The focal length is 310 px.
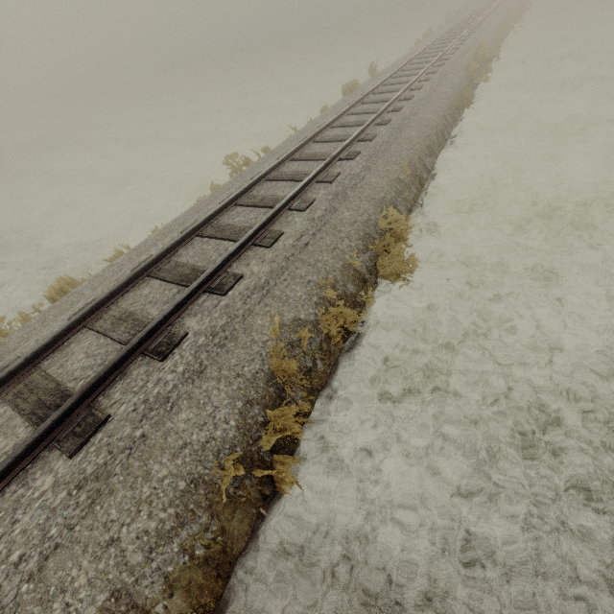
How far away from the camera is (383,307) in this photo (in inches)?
221

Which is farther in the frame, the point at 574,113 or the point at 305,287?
the point at 574,113

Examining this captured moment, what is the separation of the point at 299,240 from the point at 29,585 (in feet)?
18.3

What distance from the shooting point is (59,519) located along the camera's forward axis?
3115mm

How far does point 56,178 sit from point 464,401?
21.8 m

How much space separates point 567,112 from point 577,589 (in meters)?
14.8

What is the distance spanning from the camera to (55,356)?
189 inches

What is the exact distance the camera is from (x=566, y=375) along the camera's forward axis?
4.18m

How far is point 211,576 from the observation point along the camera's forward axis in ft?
9.77

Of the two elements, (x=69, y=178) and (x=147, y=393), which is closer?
(x=147, y=393)

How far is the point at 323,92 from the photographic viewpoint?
21.8 m

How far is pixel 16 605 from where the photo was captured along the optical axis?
2.73 meters

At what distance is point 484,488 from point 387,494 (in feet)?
3.45

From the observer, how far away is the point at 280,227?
641 centimetres

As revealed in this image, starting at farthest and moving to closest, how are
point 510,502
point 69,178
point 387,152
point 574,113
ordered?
point 69,178 → point 574,113 → point 387,152 → point 510,502

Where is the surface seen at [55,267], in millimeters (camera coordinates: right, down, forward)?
(-7440, -1176, 9070)

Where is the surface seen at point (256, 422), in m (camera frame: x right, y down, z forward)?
(-0.62, 1.41, 3.75)

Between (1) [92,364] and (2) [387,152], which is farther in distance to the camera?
(2) [387,152]

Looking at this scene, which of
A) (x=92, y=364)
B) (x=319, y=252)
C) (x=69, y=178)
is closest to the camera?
(x=92, y=364)

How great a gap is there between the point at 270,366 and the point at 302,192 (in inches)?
186

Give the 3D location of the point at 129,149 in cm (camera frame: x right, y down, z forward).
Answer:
(-1105, -986, 1917)

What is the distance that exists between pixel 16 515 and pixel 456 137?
1361 cm

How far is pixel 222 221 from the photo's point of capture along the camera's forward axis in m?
7.13
